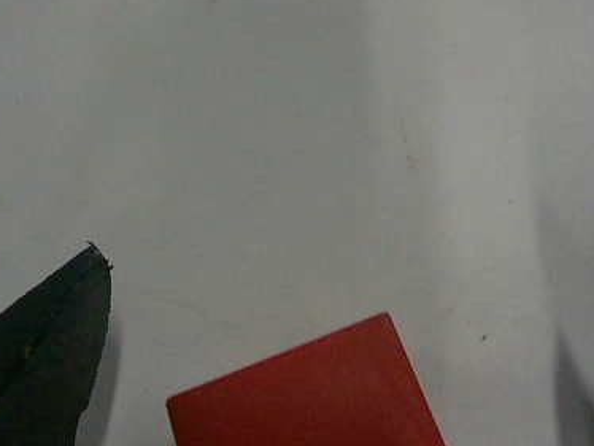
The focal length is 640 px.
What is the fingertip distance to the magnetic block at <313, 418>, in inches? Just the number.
0.9
